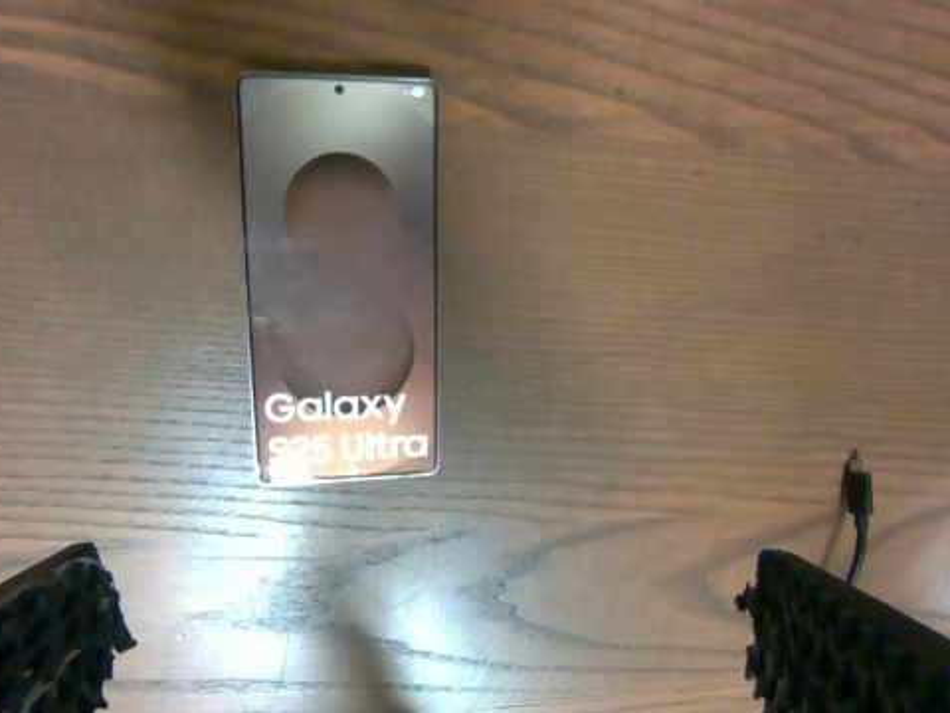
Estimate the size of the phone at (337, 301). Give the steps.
Real size ≈ 16.2 cm
Edge pixels: (336, 73), (338, 479)
Size in the image = sqrt((338 - 336)^2 + (479 - 73)^2) = 406 px
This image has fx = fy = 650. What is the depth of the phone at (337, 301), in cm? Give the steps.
Distance from the camera = focal length * real size / size in the image = 650 * 16.2 / 406 = 25.9 cm
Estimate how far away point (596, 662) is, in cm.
33.3
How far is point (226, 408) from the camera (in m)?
0.267
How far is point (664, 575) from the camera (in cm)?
33.3
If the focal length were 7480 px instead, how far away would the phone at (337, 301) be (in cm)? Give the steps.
Distance from the camera = focal length * real size / size in the image = 7480 * 16.2 / 406 = 298.5 cm
